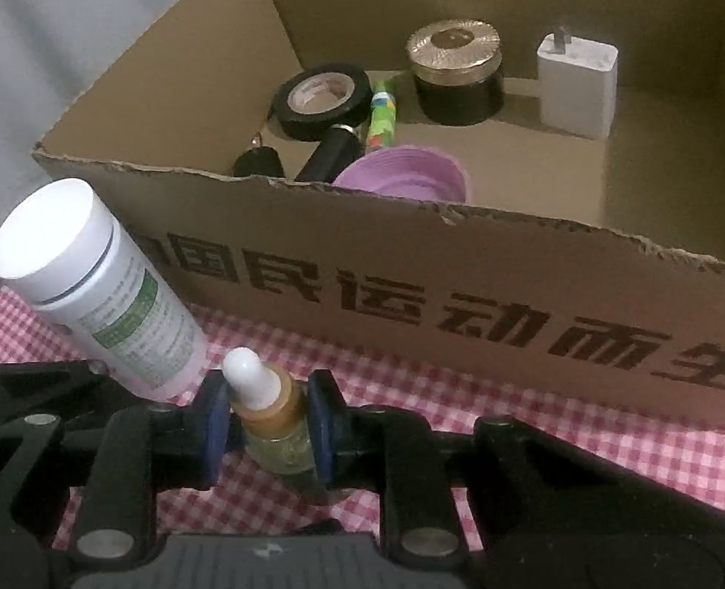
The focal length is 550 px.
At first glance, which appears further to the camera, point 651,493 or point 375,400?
point 375,400

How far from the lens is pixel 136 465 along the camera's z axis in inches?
2.87

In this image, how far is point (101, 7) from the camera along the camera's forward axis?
1.070 meters

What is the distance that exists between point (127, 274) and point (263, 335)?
79 millimetres

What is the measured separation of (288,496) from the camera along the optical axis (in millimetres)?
214

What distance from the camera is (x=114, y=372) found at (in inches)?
8.56

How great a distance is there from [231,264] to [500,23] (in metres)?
0.216

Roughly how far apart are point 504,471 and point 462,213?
2.98 inches

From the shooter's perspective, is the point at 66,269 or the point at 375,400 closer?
the point at 66,269

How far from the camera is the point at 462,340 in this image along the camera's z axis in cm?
19.9

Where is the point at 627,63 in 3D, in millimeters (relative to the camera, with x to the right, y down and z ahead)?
(162, -129, 282)

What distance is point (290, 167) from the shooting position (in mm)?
313

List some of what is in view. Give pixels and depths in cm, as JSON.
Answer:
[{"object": "checked desk", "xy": [720, 487], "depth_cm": 17.4}]

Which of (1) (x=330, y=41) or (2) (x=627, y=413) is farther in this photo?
(1) (x=330, y=41)

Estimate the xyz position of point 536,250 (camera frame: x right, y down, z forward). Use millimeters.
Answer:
(45, -11, 139)

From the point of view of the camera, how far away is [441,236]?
0.149m

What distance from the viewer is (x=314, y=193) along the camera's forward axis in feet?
0.501
